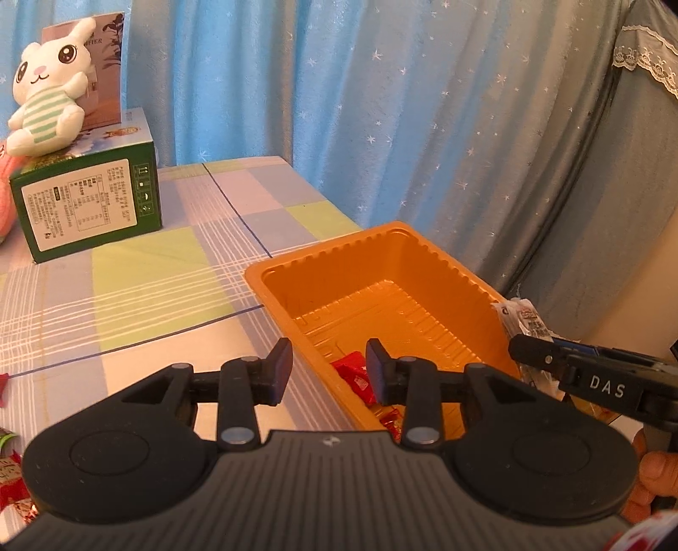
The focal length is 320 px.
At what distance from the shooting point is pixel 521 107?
2.426 ft

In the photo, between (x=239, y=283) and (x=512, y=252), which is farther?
(x=512, y=252)

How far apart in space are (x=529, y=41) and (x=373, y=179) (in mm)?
664

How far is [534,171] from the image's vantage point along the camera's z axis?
942 millimetres

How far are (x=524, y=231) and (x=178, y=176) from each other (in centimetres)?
117.7

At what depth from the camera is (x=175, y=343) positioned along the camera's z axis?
0.27 metres

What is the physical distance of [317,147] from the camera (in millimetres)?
761

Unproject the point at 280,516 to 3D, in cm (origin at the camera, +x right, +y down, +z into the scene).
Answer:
(-0.8, 4.0, 3.9)

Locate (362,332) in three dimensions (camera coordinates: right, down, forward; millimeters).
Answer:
(33, 67, 326)

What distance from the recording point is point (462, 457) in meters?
0.05

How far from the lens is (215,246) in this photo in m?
0.39

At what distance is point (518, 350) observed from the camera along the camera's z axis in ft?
0.61

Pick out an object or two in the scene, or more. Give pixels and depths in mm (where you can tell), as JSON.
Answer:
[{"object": "blue star-print curtain", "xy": [339, 85], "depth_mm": 668}, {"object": "plush rabbit", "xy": [51, 85]}, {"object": "green carton", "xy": [89, 195], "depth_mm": 300}, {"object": "orange tray", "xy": [297, 271], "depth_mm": 304}, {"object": "checked tablecloth", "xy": [140, 271], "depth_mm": 327}]

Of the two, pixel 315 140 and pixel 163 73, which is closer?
pixel 163 73

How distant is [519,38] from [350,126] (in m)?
0.60

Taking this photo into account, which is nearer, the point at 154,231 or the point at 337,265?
the point at 337,265

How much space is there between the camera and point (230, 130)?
66.8 centimetres

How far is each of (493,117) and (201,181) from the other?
0.82 meters
